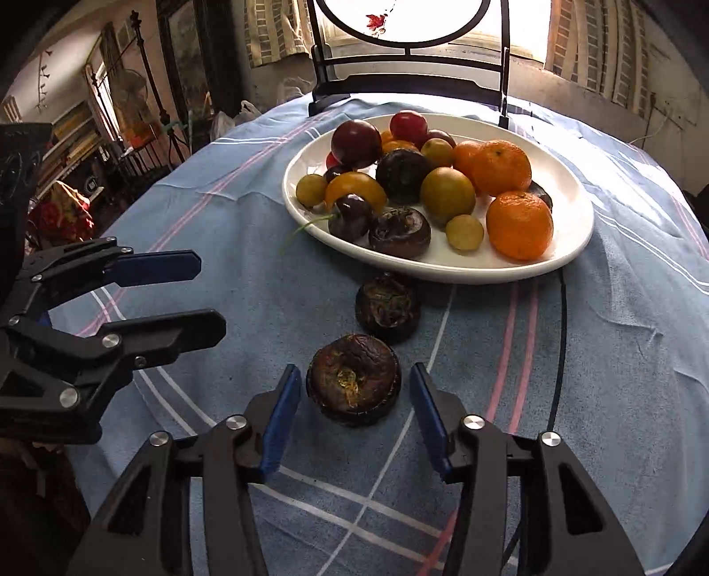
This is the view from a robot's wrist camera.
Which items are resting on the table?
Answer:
A white plate, assorted fruits
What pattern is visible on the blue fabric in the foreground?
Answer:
Crossing white, pink and dark stripes
Looking at this photo, what's the depth of the white plate at 571,247? I need it in mm.
Answer:
119 mm.
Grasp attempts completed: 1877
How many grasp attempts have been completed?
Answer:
A total of 1877 grasp attempts have been completed.
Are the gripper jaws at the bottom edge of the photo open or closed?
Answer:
Open
